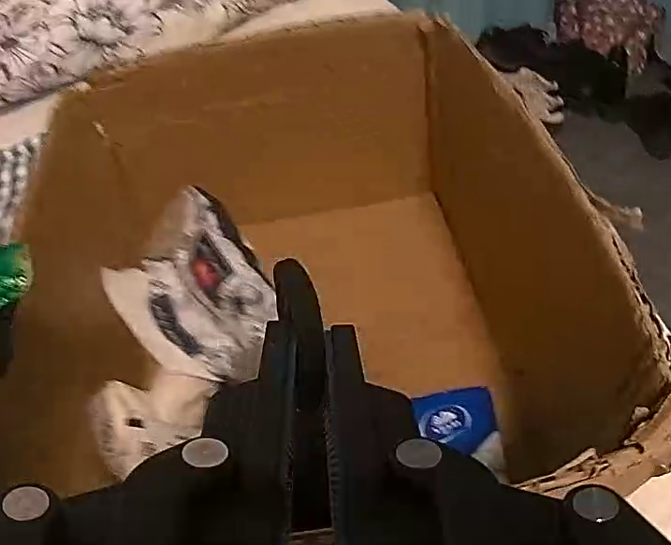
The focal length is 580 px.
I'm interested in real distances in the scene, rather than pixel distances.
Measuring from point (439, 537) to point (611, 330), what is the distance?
135 mm

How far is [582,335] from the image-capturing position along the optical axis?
202 millimetres

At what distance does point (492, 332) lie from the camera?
1.062ft

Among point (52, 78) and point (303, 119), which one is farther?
point (52, 78)

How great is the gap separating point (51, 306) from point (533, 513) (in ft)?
0.77

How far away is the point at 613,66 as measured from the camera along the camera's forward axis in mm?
1456

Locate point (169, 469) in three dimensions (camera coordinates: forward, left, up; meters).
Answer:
(0.077, 0.023, -0.029)

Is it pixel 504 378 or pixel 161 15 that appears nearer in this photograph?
pixel 504 378

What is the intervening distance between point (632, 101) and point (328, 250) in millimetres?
1435

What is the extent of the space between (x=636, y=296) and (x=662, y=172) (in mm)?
1425

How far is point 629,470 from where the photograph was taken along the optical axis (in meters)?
0.13

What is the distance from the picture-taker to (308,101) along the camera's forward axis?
336mm

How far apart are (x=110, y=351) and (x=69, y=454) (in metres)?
0.08

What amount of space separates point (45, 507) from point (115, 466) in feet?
0.69

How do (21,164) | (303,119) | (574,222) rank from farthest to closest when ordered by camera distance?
(21,164) → (303,119) → (574,222)

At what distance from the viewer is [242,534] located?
0.239 feet

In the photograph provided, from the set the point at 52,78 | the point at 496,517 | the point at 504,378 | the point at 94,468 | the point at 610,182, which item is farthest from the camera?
the point at 610,182

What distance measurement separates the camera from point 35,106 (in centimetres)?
57.8

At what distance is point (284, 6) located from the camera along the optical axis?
2.189ft

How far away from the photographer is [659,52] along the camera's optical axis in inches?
61.04

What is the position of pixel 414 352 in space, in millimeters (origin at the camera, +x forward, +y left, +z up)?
(330, -45, -47)

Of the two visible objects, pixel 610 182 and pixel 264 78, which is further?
pixel 610 182

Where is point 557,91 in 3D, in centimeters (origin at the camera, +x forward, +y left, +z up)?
(149.0, -63.3, 49.4)
